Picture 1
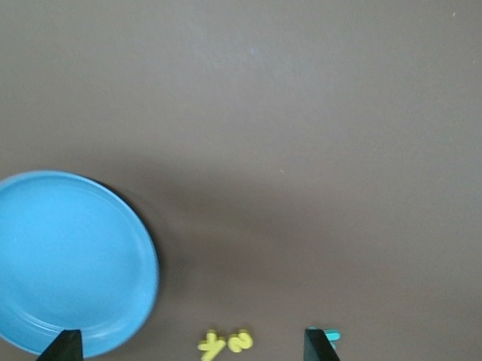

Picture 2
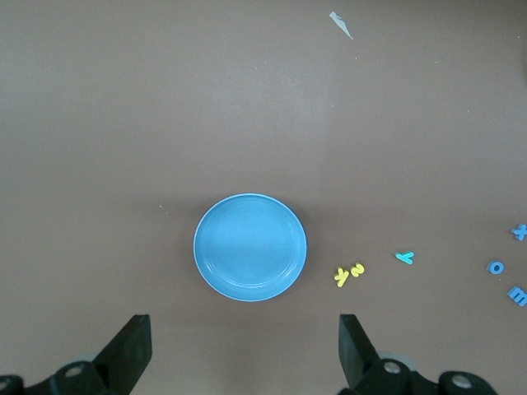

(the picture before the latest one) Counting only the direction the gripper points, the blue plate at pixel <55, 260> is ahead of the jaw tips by 8.8 inches.
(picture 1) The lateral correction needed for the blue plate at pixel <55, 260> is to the left.
